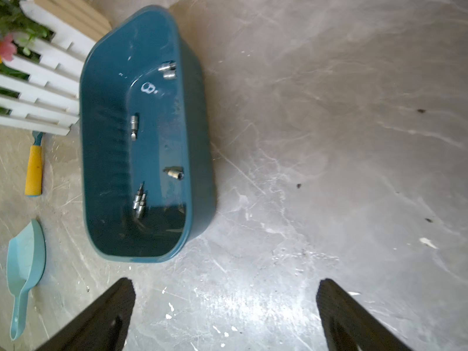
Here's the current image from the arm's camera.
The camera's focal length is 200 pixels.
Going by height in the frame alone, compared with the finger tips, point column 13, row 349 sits lower.
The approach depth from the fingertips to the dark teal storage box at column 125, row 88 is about 26 cm.
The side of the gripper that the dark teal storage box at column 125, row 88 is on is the left.
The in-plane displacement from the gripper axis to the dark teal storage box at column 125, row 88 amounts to 15 cm to the left and 7 cm up.
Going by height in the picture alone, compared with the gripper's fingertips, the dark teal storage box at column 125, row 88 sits higher.
